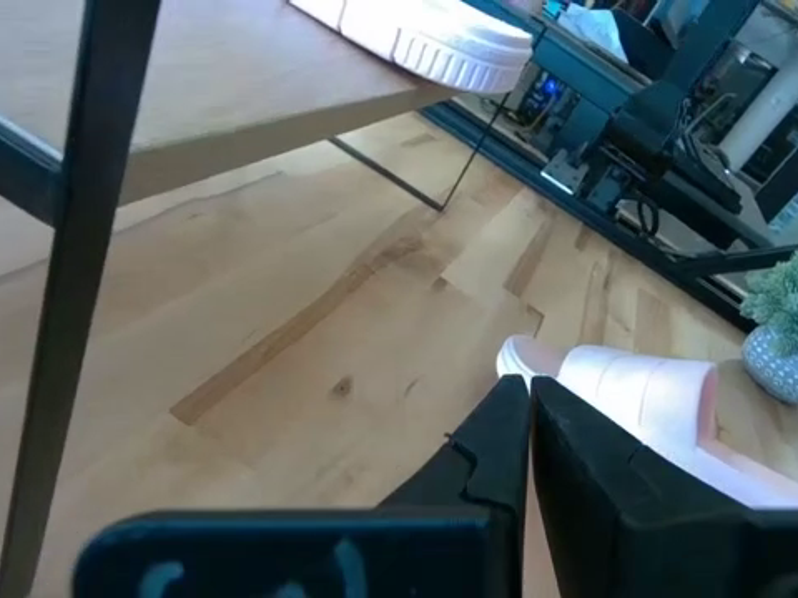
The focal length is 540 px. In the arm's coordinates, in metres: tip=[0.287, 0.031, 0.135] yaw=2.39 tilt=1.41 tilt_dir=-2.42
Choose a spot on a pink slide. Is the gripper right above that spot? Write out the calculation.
Pink slide: pixel (650, 392)
Spot straight below the gripper: below the picture
Offset right in the picture ≈ 0.109 m
Offset up in the picture ≈ 0.117 m
Picture right, in the arm's axes = (cos(yaw), sin(yaw)) = (cos(2.39), sin(2.39)) = (-0.731, 0.683)
Picture up, in the arm's axes = (-sin(yaw), cos(yaw)) = (-0.683, -0.731)
Move = offset right × picture right + offset up × picture up = 0.109 × (-0.731, 0.683) + 0.117 × (-0.683, -0.731) = (-0.160, -0.011) m
Goal = tip + move = (0.287, 0.031) + (-0.160, -0.011) = (0.127, 0.020) m
Distance to move = √((-0.160)² + (-0.011)²) = 0.160 m
Lined up (within 0.02 m)? 0.160 ≥ 0.02, so no
